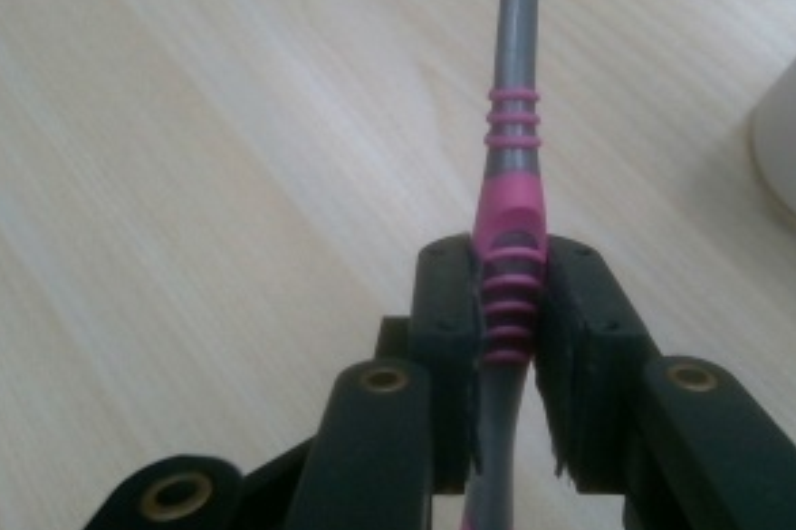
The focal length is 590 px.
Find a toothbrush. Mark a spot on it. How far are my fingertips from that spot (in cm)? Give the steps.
Where the fingertips would meet: pixel (497, 280), depth ≈ 11.2 cm
Toothbrush: pixel (509, 237), depth ≈ 9.6 cm
Forward = object depth - fingertip depth = 9.6 - 11.2 = -1.6 cm
Right of the fingertips ≈ 0.1 cm
Down from the fingertips ≈ -0.8 cm
Straight-line distance = √(forward² + right² + down²) = √((-1.6)² + 0.1² + (-0.8)²) = 1.8 cm
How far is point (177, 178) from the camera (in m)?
0.21
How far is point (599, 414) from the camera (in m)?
0.07
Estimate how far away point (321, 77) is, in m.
0.22
